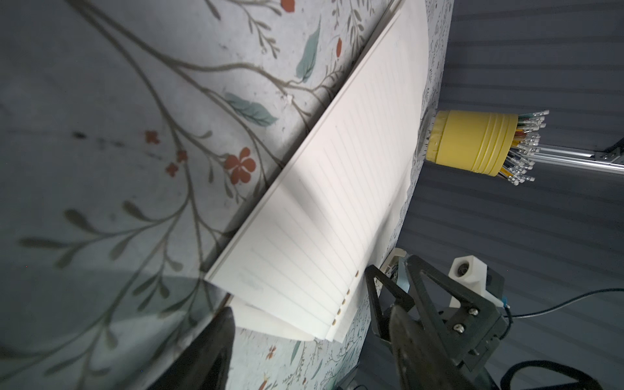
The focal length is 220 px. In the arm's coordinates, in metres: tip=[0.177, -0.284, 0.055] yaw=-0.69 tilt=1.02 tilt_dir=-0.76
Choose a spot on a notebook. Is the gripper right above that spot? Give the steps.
Notebook: pixel (354, 155)
Where the gripper would land: (252, 280)
Error right in the picture ≈ 0.096 m
Error up in the picture ≈ 0.035 m
Picture right, in the arm's axes = (cos(yaw), sin(yaw)) = (cos(-0.69), sin(-0.69)) = (0.771, -0.637)
Picture up, in the arm's axes = (-sin(yaw), cos(yaw)) = (0.637, 0.771)
Move = error right × picture right + error up × picture up = 0.096 × (0.771, -0.637) + 0.035 × (0.637, 0.771) = (0.096, -0.034) m
New position = tip + move = (0.177, -0.284) + (0.096, -0.034) = (0.273, -0.318) m
Length of the move = √(0.096² + (-0.034)²) = 0.102 m
Lined up (within 0.02 m)? 0.102 ≥ 0.02, so no
